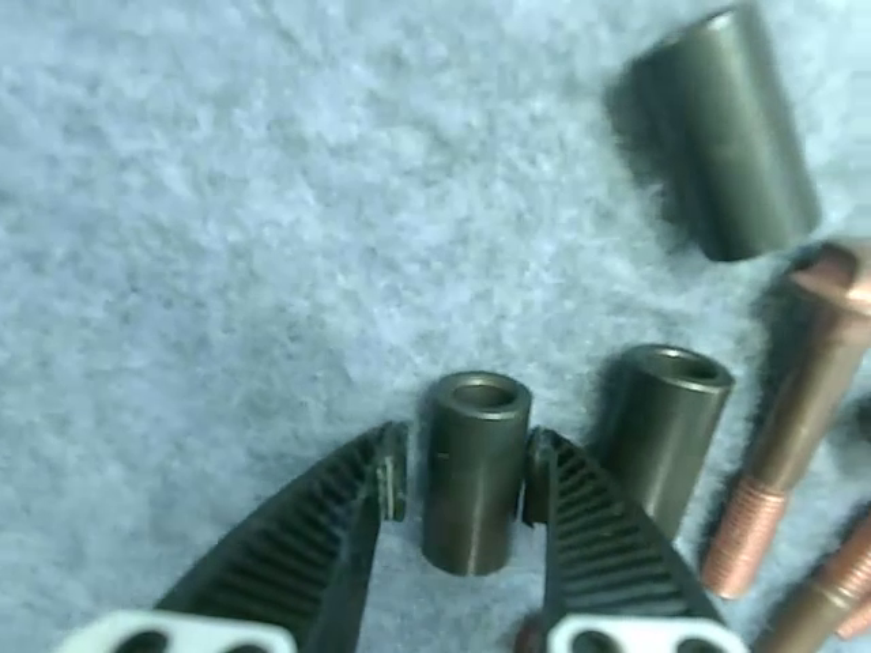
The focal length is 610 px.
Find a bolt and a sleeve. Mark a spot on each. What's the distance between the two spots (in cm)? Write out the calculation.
Bolt: pixel (796, 395), depth ≈ 10.5 cm
Sleeve: pixel (475, 491), depth ≈ 10.7 cm
Gap across the image ≈ 5.7 cm
Depth gap = 10.7 - 10.5 = 0.2 cm
Total distance = √(gap across the image² + depth gap²) = √(5.7² + 0.2²) = 5.7 cm
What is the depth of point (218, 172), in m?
0.10
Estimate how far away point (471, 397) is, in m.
0.11
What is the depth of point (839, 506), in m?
0.12
